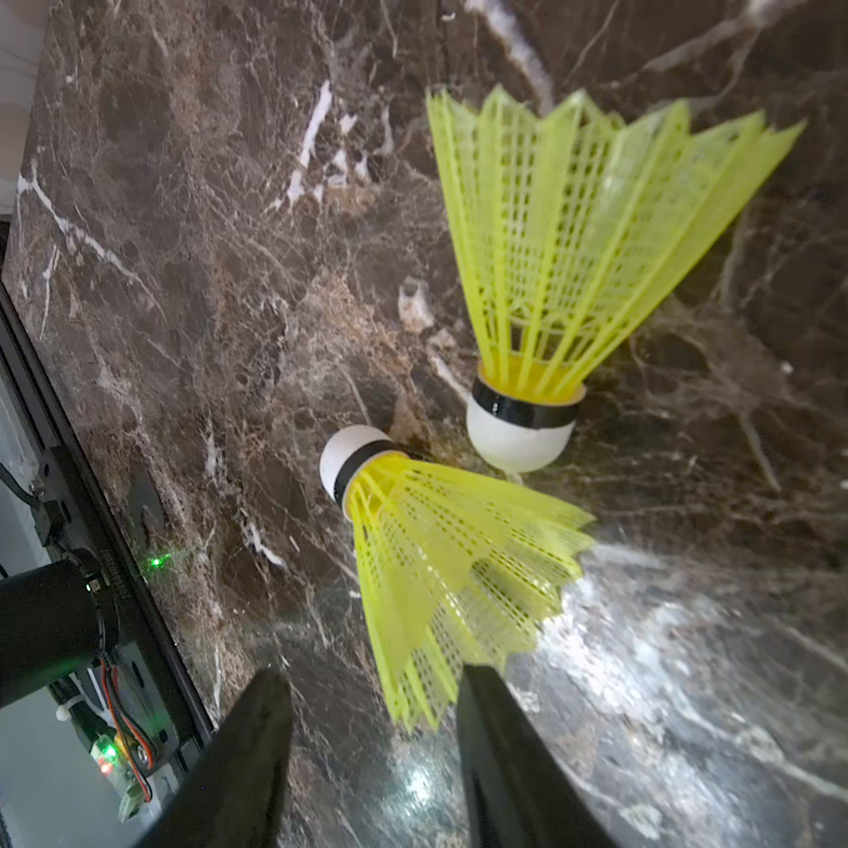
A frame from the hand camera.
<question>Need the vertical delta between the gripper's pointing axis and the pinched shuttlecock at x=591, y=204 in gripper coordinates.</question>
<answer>3.3 inches up</answer>
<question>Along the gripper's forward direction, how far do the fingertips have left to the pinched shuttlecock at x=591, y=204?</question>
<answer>0.8 inches</answer>
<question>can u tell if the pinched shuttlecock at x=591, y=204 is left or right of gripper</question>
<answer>right</answer>
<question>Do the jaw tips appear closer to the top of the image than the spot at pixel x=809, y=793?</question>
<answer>yes</answer>
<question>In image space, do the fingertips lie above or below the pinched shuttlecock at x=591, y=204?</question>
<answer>below</answer>
